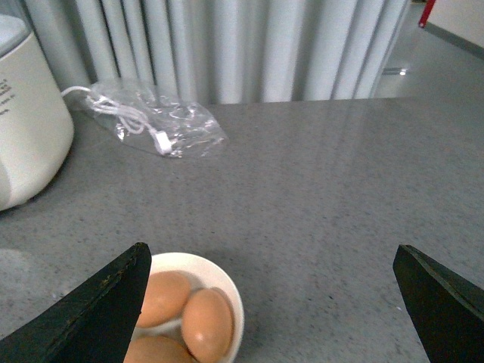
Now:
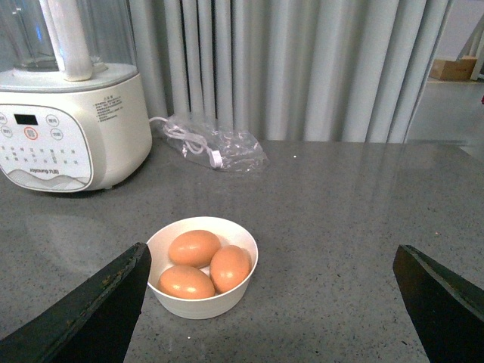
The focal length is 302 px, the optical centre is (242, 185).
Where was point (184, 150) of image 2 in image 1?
[120, 129]
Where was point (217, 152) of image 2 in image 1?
[163, 134]
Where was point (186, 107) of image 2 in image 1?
[113, 70]
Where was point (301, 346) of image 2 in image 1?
out of view
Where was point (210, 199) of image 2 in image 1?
[164, 203]
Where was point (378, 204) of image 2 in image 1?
[357, 187]
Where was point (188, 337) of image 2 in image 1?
out of view
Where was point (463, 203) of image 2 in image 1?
[439, 174]
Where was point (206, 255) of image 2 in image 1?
[174, 308]
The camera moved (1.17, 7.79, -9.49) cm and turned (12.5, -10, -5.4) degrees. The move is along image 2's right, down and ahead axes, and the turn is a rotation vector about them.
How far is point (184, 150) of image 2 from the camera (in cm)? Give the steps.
In image 1: (120, 129)
Lens distortion: small
Without the rotation = (120, 129) rotated by (-12.5, 10, 5.4) degrees = (182, 189)
Shift in y = 189 - 150 = 39 px
Pixels from centre = 189 - 185 = 4 px
Depth = (focal length * move down - pixels from centre * move ahead) / shift = (302 * 7.79 - 4 * (-9.49)) / 39 = (2352.58 - (-37.96)) / 39 = 2390.54 / 39 = 61.3 cm
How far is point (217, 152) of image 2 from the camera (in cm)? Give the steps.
In image 1: (163, 134)
Lens distortion: small
Without the rotation = (163, 134) rotated by (-12.5, 10, 5.4) degrees = (220, 196)
Shift in y = 196 - 152 = 44 px
Pixels from centre = 196 - 185 = 11 px
Depth = (focal length * move down - pixels from centre * move ahead) / shift = (302 * 7.79 - 11 * (-9.49)) / 44 = (2352.58 - (-104.39)) / 44 = 2456.97 / 44 = 55.8 cm
